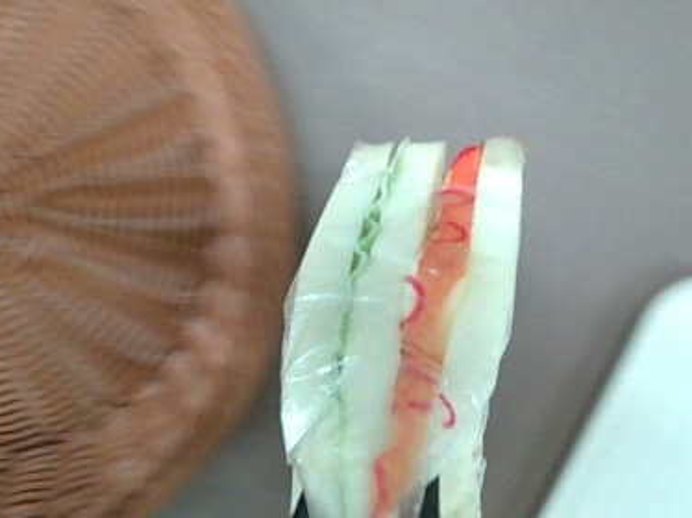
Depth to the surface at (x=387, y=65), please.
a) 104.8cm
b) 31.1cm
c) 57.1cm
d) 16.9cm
b)
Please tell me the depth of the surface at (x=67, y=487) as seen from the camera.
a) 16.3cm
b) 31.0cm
b)
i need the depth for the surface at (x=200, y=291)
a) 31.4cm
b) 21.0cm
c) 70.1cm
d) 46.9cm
a)
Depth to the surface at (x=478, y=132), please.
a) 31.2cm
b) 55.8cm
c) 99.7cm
a)
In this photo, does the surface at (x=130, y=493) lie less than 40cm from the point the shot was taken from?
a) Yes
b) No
a)
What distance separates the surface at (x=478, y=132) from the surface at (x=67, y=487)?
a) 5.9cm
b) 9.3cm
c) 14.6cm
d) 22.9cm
d)
